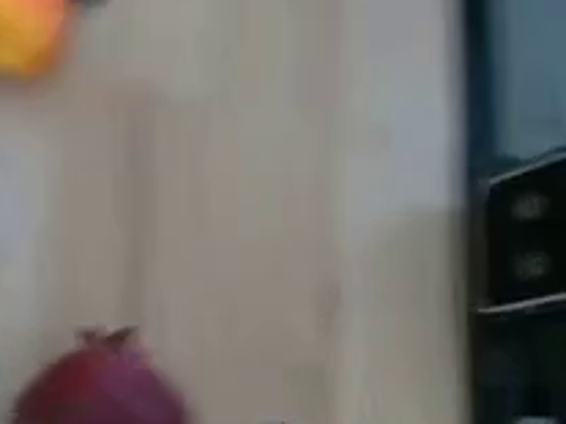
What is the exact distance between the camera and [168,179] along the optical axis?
27.0cm

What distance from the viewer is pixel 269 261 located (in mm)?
279

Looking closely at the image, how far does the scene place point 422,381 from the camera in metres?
0.292

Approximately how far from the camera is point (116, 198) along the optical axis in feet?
0.855

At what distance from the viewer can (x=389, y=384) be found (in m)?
0.286

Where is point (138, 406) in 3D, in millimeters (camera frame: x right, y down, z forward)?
(-34, 46, 206)

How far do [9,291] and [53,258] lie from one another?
1.6 centimetres

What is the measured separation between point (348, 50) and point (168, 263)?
0.102 meters

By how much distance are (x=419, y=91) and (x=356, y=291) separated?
0.077m

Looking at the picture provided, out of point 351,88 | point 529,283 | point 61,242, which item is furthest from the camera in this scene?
point 351,88

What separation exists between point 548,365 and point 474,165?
74 mm

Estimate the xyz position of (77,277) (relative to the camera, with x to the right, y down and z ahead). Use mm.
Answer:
(-58, 18, 248)

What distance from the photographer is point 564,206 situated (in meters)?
0.279

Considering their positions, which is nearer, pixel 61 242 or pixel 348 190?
pixel 61 242

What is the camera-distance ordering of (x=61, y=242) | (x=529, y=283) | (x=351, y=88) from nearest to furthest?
1. (x=61, y=242)
2. (x=529, y=283)
3. (x=351, y=88)

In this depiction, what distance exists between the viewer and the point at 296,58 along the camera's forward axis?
0.305 m

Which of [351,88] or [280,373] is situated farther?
[351,88]

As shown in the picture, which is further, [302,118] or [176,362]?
[302,118]

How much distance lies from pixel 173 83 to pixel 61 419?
0.122 metres

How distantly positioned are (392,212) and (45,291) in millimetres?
120

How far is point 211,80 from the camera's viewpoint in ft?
0.944

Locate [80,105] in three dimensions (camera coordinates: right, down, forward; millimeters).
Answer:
(-61, -32, 264)

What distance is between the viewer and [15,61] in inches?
9.52
